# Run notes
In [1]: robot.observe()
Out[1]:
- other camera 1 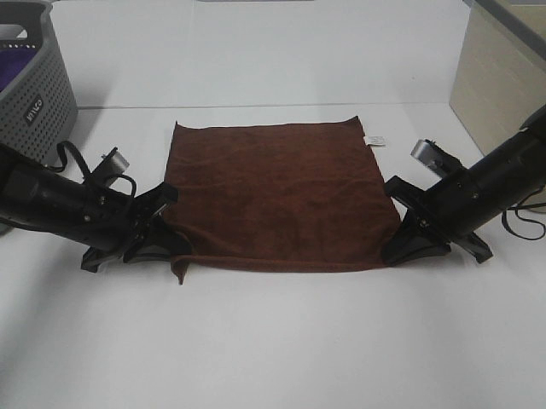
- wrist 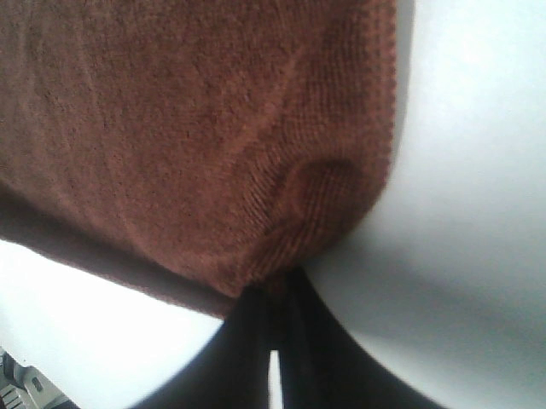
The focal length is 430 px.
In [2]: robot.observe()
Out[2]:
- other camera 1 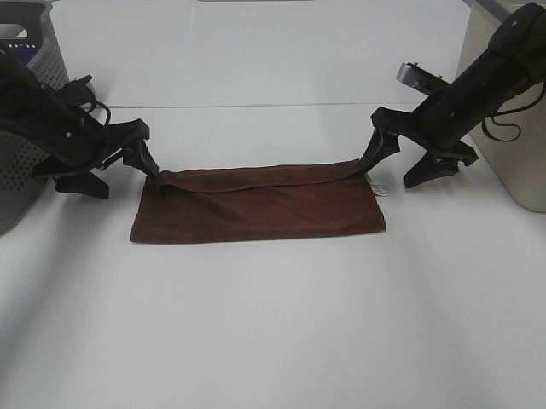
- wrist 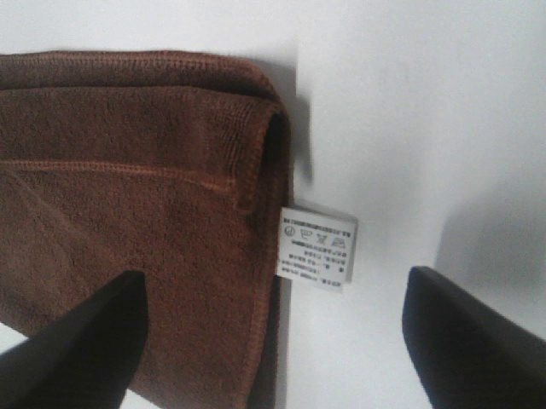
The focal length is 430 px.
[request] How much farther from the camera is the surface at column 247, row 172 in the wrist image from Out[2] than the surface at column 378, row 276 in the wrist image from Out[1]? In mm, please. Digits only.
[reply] 32
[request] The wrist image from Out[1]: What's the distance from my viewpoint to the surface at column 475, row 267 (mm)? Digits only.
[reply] 80
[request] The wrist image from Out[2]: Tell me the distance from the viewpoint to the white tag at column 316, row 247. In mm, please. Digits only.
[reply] 137
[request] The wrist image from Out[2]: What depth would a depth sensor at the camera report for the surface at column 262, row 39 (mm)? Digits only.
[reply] 137
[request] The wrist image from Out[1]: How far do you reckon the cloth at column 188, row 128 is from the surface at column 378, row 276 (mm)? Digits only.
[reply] 65
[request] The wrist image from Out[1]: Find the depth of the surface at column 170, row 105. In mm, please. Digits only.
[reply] 121
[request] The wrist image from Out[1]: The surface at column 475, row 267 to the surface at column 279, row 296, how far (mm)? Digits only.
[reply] 44
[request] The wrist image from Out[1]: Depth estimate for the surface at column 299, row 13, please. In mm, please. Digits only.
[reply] 88
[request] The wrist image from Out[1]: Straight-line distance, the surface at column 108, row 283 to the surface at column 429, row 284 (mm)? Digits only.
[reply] 141
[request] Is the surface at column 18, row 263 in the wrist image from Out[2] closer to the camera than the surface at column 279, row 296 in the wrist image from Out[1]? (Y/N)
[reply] N
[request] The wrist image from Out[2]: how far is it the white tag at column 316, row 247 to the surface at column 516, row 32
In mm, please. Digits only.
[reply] 80
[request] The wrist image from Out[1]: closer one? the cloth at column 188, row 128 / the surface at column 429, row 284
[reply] surface at column 429, row 284
